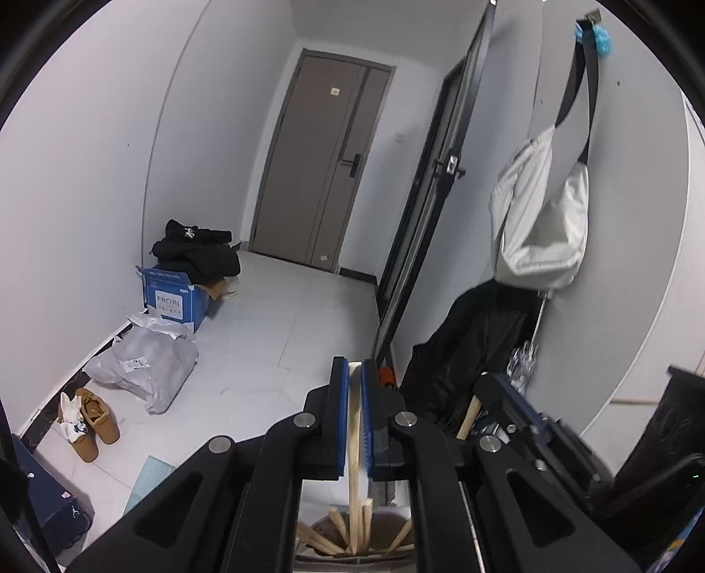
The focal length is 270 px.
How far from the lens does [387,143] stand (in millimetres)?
2016

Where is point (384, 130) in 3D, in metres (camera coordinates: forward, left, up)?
(1.965, -0.282, 1.448)

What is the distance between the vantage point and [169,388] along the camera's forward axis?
0.74 m

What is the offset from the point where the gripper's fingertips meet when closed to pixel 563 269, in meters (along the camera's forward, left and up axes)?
(0.199, -0.334, 0.085)

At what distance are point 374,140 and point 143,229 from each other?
1880 millimetres

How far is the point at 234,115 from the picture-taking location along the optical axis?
1.33 meters

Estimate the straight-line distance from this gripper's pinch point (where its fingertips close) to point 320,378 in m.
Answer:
1.10

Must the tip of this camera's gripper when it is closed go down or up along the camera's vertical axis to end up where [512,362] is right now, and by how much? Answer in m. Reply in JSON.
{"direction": "down", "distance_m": 0.077}

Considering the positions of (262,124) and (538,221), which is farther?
(262,124)

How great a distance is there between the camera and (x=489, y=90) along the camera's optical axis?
727 mm

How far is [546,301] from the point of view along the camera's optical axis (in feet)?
1.41

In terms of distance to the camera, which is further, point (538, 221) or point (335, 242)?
point (335, 242)

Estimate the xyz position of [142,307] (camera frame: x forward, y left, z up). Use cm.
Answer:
(100.4, 98.9, -2.9)

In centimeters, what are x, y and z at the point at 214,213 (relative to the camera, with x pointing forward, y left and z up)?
(161.9, 93.2, 59.4)

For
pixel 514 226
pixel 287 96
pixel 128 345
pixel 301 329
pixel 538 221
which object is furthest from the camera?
pixel 287 96

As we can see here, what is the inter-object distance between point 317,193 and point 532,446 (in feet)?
7.80

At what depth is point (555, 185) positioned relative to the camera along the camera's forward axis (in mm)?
382

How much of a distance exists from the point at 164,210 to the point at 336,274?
5.431 ft

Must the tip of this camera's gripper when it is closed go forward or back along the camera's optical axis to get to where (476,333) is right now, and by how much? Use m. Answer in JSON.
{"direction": "forward", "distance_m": 0.311}

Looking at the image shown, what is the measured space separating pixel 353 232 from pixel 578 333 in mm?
2160

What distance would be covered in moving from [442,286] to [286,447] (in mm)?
961

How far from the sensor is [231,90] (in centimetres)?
113.5

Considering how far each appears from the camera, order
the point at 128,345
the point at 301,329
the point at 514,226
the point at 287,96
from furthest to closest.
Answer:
the point at 287,96 > the point at 301,329 > the point at 128,345 > the point at 514,226

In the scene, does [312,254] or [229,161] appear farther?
[312,254]

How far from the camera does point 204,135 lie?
43.92 inches

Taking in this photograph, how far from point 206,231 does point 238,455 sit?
4.309 feet

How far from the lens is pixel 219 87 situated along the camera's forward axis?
1.01 m
